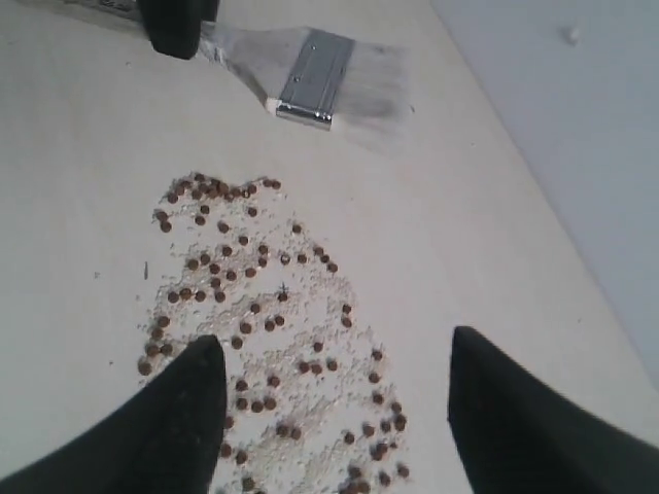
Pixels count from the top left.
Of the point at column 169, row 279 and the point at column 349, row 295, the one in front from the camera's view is the point at column 169, row 279.
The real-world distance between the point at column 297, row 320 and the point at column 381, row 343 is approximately 3.0 in.
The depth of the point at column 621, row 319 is 22.8 in.
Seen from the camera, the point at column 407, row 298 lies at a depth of 18.1 in.
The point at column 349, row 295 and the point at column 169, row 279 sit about 5.9 in from each other.
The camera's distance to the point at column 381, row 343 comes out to 16.8 in.
